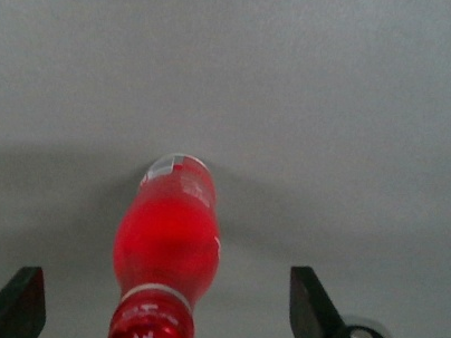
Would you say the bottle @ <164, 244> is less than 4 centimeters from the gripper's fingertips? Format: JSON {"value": true}
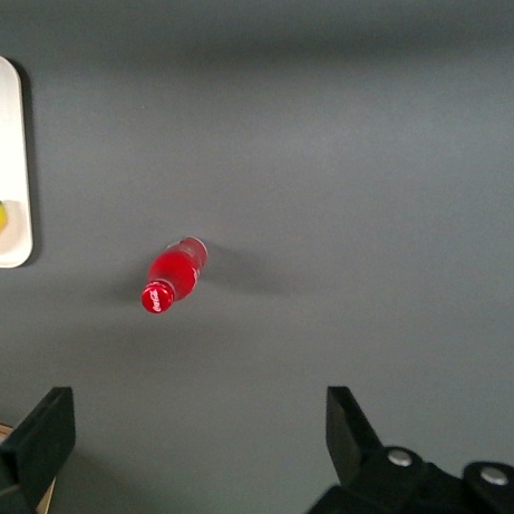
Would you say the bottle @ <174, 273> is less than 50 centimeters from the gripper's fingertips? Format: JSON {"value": true}
